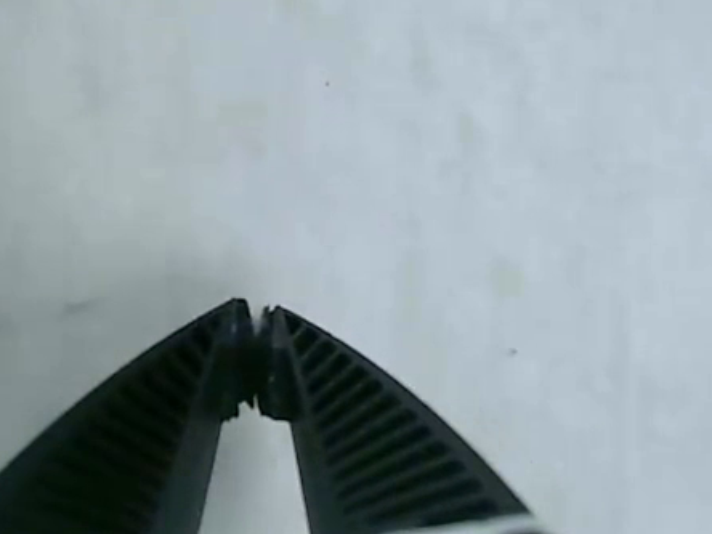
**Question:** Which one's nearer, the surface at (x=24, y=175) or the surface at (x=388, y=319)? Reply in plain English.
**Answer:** Should be the surface at (x=24, y=175).

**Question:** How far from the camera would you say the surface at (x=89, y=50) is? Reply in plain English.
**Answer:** 156 mm from the camera.

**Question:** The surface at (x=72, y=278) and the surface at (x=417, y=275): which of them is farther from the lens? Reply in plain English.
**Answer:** Farther: the surface at (x=417, y=275)

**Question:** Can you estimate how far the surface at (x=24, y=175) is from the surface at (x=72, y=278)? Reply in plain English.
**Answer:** About 25 mm, straight-line.

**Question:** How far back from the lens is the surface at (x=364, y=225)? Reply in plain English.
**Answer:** 174 mm, roughly.

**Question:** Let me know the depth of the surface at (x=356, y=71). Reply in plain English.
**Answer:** Its depth is about 171 mm.

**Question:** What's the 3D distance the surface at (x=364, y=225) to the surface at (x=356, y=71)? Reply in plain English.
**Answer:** Around 37 mm, point to point.

